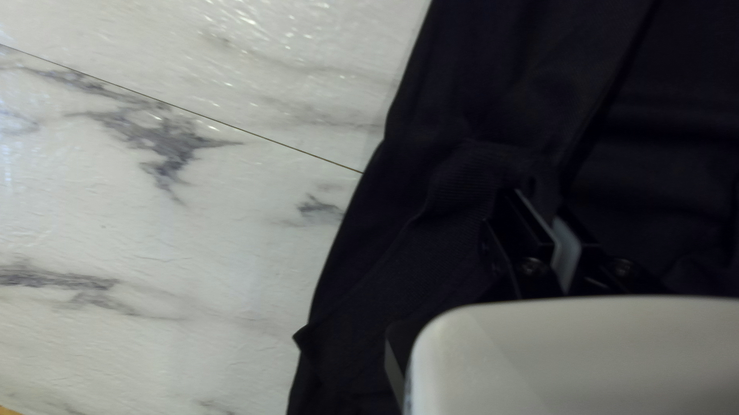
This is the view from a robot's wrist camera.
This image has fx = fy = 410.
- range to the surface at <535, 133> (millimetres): 169
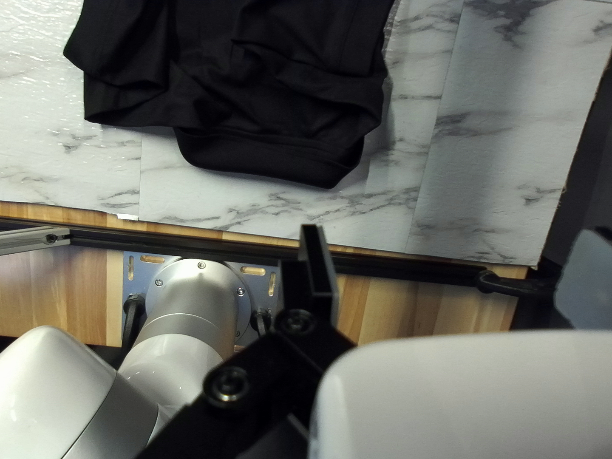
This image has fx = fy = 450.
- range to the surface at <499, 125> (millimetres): 497
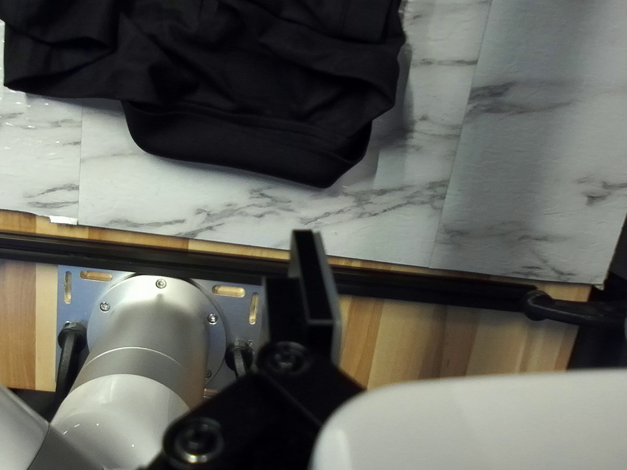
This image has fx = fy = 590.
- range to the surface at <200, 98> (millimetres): 454
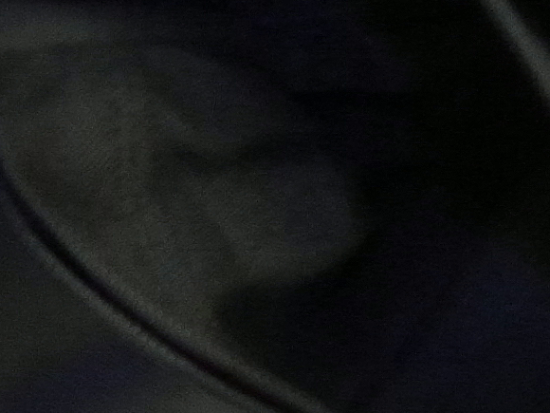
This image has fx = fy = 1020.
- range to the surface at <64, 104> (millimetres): 162
